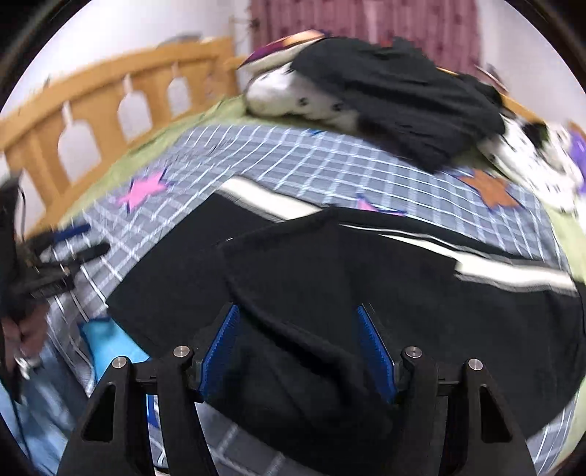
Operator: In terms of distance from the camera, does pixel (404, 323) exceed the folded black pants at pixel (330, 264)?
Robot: no
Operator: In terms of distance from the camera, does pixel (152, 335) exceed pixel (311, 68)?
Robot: no
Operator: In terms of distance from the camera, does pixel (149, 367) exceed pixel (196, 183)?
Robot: no
